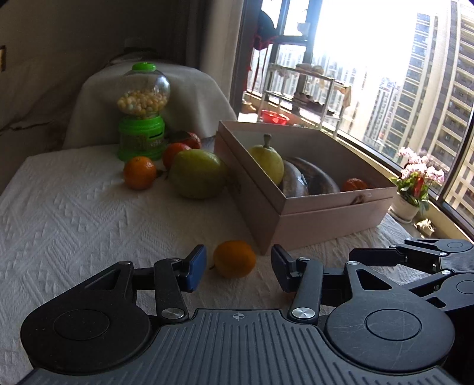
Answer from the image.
Q1. Write the position of the candy dispenser relative to the camera as x, y, z, in centimeters, using the axes x right, y down, z forward.
A1. -14.0, -11.5, 28.8

